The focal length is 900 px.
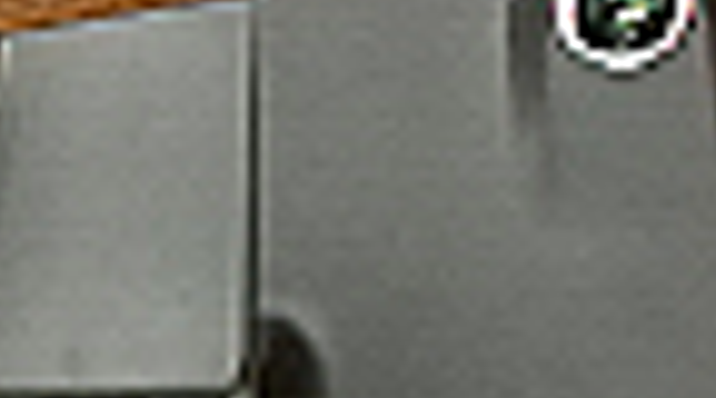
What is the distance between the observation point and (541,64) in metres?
0.437

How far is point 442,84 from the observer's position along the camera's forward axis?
44.5 centimetres

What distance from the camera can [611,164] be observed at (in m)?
0.420

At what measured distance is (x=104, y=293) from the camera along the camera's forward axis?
1.577 ft

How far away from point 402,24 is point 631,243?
0.151 metres

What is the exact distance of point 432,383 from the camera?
0.403 meters

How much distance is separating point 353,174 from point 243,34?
0.430 ft

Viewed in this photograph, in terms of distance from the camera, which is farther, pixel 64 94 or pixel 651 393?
pixel 64 94

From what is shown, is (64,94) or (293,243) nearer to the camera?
(293,243)

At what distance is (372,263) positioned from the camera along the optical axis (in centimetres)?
42.4

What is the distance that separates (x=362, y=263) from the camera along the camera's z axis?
1.394 ft

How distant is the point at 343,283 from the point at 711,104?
17.6 cm

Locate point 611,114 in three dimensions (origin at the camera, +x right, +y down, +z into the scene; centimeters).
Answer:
(11.0, -3.6, 42.5)

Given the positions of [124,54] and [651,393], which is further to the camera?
[124,54]

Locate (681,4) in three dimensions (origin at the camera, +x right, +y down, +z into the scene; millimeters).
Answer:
(138, -83, 426)

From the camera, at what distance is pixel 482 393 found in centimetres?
40.0

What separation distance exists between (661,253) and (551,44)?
107 mm

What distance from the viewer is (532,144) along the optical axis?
429 mm

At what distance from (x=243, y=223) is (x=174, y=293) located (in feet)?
0.173

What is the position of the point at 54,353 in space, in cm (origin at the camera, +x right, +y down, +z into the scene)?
(-16.6, 8.4, 47.2)

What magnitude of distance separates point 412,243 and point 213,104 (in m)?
0.156
